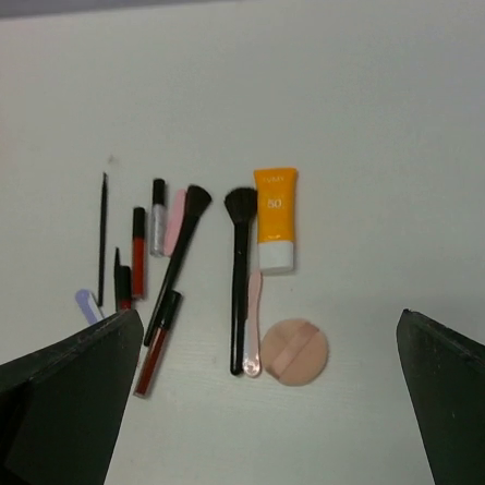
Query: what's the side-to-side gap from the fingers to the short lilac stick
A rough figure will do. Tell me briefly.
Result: For the short lilac stick: 18 cm left.
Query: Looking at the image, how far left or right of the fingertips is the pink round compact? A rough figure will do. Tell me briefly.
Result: Roughly 2 cm right for the pink round compact.
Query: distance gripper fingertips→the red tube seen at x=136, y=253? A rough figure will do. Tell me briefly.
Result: Looks like 32 cm.
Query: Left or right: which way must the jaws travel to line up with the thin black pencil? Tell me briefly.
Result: Hmm, left.
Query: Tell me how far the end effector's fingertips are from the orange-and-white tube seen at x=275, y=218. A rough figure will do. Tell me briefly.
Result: 28 cm in a straight line.
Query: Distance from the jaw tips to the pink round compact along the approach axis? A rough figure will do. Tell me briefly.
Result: 11 cm or so.
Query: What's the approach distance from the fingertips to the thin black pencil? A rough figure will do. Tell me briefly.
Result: Something like 24 cm.
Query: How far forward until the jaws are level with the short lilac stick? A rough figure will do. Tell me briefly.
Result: Approx. 17 cm.
